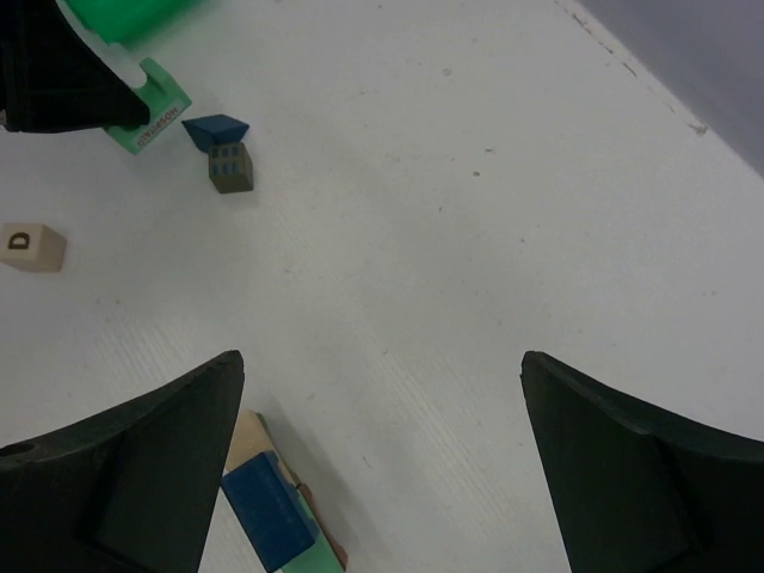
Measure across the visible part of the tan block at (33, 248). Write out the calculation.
Actual span: about 3.6 cm
Edges: (33, 223), (33, 271)
Span in pixels = 271 - 223 = 48 px
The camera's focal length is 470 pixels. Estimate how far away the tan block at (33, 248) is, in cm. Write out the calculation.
Distance from the camera = focal length * actual span / span in pixels = 470 * 3.6 / 48 = 35.2 cm
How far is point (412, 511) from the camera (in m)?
0.325
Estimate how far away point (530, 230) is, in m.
0.371
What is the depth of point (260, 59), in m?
0.409
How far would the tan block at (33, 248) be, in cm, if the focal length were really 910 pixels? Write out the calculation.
Distance from the camera = focal length * actual span / span in pixels = 910 * 3.6 / 48 = 68.2 cm
